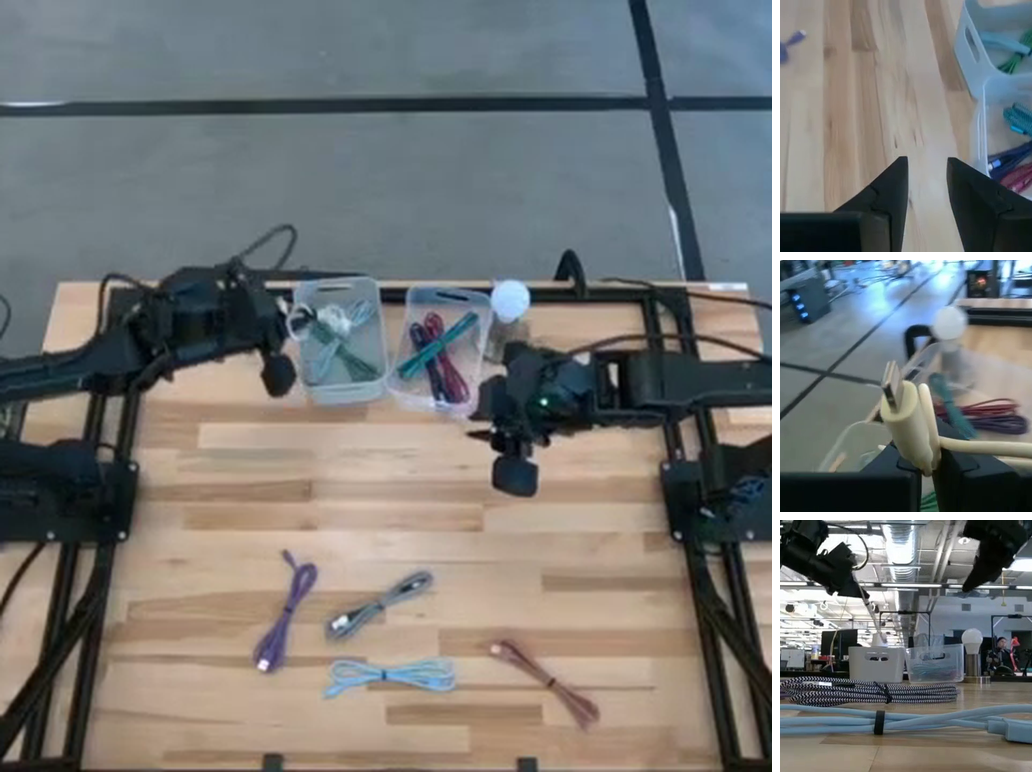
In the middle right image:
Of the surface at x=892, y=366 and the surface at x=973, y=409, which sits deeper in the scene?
The surface at x=973, y=409
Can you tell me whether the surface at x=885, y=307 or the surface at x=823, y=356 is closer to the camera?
The surface at x=823, y=356
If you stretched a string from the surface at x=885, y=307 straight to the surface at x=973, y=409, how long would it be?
Around 318 centimeters
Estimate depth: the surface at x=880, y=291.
Around 393 centimeters
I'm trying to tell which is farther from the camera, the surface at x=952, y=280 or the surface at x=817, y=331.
The surface at x=952, y=280
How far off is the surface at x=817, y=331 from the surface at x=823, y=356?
Around 78 centimeters
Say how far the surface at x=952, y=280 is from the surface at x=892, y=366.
Around 410 centimeters
